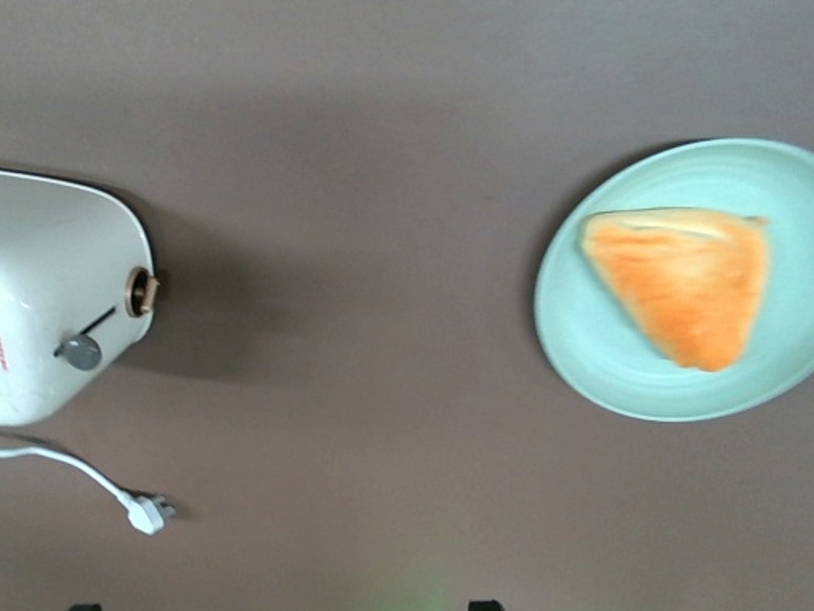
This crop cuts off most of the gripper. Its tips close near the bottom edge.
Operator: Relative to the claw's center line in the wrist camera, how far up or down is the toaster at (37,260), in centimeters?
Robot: Up by 10.1 centimeters
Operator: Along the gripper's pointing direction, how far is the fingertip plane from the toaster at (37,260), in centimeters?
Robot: Roughly 23.3 centimeters
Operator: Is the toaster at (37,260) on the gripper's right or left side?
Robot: Left
